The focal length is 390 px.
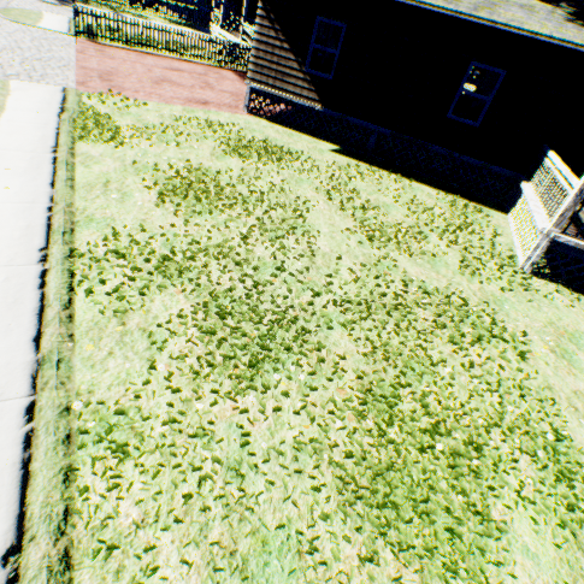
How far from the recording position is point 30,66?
12.7 meters

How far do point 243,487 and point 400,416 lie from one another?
214 centimetres

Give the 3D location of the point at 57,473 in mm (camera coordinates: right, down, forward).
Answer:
(-1988, 1542, 3207)

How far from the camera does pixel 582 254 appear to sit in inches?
339

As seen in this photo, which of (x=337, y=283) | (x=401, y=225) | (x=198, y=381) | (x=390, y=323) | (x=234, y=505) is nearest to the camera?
(x=234, y=505)

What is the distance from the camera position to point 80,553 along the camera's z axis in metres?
2.89

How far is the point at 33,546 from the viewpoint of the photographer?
109 inches

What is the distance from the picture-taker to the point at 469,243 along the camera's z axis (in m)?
9.75

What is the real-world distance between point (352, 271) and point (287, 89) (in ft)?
31.6

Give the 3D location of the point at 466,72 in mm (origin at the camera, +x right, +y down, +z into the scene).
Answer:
(5243, -6579, 11751)

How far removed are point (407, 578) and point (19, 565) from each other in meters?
3.04

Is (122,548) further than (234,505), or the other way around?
(234,505)

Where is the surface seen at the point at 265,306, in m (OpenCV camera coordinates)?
(-0.40, 0.22, 5.80)

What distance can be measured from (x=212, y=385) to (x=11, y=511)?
6.70ft

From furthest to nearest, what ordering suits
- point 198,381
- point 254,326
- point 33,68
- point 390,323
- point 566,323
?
1. point 33,68
2. point 566,323
3. point 390,323
4. point 254,326
5. point 198,381

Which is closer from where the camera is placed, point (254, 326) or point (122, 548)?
point (122, 548)

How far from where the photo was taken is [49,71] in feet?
42.2

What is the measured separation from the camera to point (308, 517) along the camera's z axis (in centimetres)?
353

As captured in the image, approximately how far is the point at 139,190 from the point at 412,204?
733cm

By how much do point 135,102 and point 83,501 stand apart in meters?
12.5

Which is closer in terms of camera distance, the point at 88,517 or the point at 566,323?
the point at 88,517

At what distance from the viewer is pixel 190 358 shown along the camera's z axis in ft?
15.1

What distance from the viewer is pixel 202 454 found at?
3.74 m
